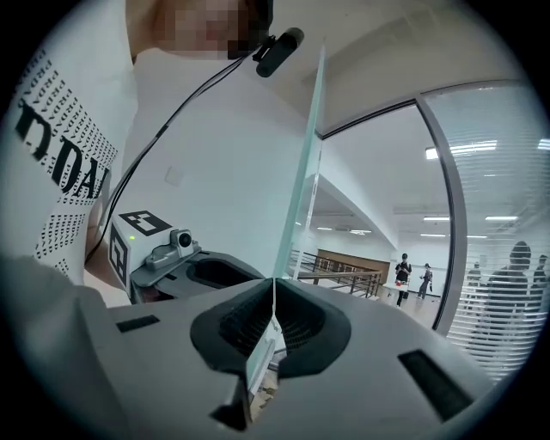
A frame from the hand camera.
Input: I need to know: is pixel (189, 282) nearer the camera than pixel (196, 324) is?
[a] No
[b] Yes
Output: [a] No
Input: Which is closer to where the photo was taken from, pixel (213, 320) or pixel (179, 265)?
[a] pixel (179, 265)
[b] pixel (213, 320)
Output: [b] pixel (213, 320)
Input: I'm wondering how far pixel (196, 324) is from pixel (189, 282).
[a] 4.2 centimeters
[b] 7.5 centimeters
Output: [b] 7.5 centimeters
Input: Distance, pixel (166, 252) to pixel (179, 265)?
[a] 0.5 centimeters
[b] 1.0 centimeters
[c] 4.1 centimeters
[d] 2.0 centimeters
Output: [d] 2.0 centimeters
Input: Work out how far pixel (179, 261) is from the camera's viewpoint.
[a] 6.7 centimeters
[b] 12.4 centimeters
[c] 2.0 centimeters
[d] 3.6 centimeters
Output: [b] 12.4 centimeters
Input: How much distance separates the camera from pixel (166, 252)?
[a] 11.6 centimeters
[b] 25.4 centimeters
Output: [a] 11.6 centimeters
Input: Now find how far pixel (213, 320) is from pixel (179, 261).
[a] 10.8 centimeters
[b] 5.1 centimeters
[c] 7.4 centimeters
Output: [a] 10.8 centimeters
